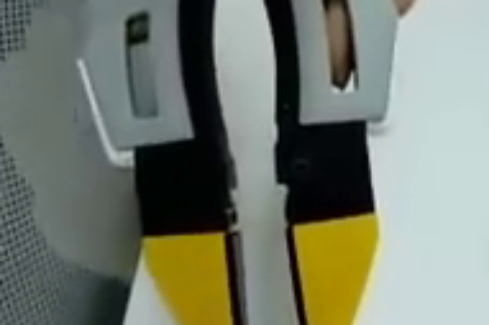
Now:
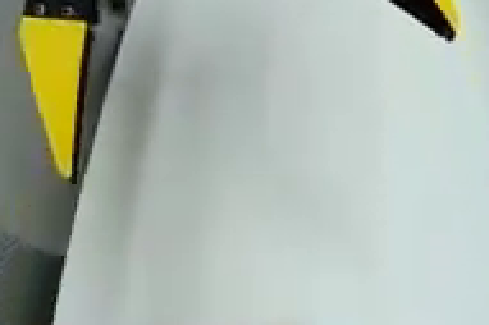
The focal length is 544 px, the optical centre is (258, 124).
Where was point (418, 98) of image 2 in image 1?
out of view
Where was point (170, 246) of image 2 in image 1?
hidden
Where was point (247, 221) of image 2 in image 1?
hidden
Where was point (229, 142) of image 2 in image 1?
hidden
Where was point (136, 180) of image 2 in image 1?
hidden
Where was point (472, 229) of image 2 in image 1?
out of view
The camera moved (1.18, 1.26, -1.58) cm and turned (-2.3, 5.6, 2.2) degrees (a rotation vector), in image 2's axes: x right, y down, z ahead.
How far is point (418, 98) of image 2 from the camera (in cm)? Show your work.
In image 1: out of view, so can't triangulate
Depth by eye ~ 33.3 cm
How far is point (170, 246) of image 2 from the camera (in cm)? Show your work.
In image 1: hidden, so can't triangulate
Depth by eye ~ 27.9 cm
